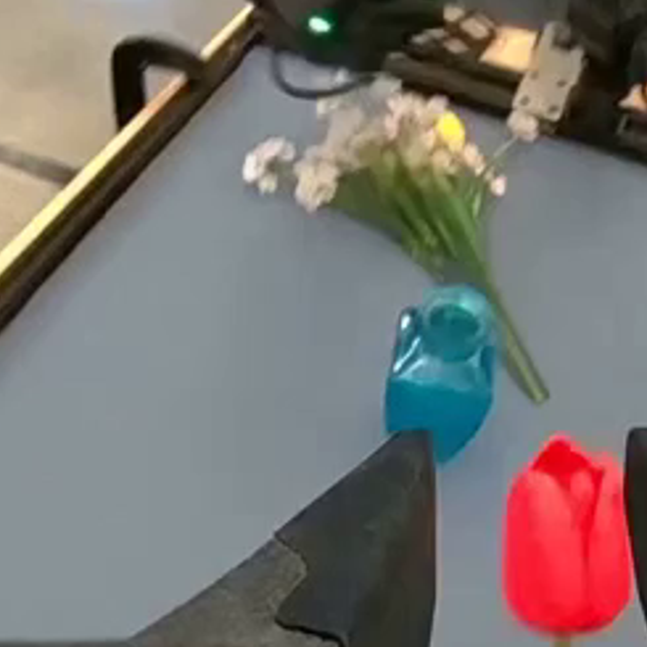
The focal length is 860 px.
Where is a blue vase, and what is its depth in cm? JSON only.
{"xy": [444, 371], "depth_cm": 53.2}
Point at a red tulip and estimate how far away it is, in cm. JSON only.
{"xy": [566, 537], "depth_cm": 20.1}
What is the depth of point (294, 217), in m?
0.730
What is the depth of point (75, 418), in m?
0.566
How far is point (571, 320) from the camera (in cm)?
71.4
